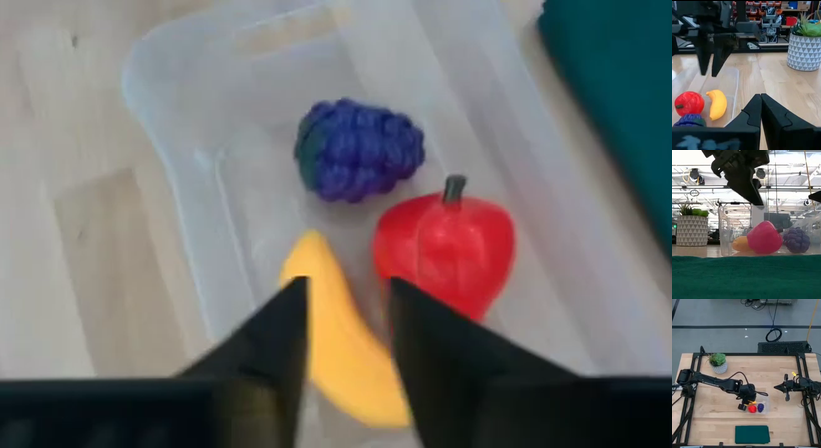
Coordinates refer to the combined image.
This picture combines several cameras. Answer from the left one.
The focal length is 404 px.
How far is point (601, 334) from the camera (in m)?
0.191
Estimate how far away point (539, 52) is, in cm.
22.5
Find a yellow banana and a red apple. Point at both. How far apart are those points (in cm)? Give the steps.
Yellow banana: at (341, 348), depth ≈ 16.6 cm
Red apple: at (445, 249), depth ≈ 15.2 cm
Gap across the image ≈ 5.7 cm
Depth gap = 16.6 − 15.2 = 1.4 cm
Total distance = √(gap across the image² + depth gap²) = √(5.7² + 1.4²) = 5.9 cm
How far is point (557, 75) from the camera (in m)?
0.221
